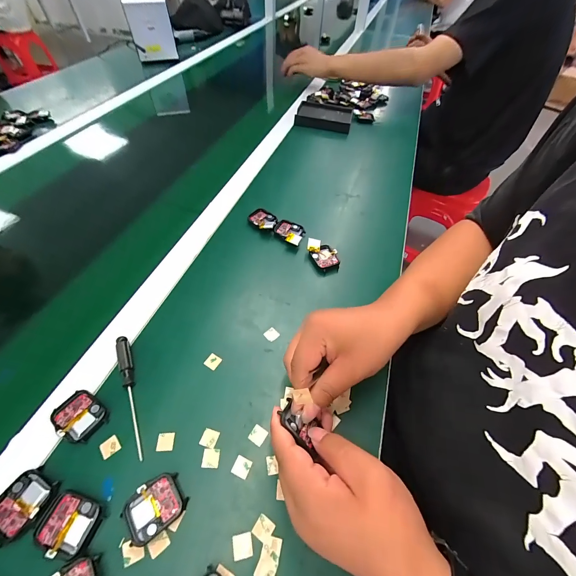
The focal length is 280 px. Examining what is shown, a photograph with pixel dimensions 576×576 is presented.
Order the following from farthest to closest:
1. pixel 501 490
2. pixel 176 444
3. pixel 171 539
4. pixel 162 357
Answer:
pixel 162 357 > pixel 176 444 > pixel 171 539 > pixel 501 490

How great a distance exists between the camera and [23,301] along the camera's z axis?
2.715 feet

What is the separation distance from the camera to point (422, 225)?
1602mm

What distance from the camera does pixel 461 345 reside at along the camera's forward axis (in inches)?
10.77

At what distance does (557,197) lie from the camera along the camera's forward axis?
209mm

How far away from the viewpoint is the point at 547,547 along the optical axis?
0.568 ft

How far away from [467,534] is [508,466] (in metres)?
0.066

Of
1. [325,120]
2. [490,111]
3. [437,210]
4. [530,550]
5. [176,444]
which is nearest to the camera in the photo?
[530,550]

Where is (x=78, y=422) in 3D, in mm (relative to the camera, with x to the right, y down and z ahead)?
(-205, 131, 274)

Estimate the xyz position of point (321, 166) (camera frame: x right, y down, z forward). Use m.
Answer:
(0.074, -0.264, 0.597)

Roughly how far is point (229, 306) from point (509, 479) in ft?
1.031

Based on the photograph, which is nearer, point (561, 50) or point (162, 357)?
point (162, 357)

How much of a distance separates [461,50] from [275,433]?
0.933 metres

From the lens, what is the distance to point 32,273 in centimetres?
85.3

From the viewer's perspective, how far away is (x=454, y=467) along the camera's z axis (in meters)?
0.243

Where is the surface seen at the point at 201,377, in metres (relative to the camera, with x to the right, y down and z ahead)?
(-0.097, 0.101, 0.314)

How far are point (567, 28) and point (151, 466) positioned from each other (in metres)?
1.242

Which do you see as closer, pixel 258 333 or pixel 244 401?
pixel 244 401

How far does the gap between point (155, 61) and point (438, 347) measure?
1.209m

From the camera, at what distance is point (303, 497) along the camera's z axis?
0.197 metres

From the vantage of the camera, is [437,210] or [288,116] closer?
[288,116]

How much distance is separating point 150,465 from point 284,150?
1.989ft

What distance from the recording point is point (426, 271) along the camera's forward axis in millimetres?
313
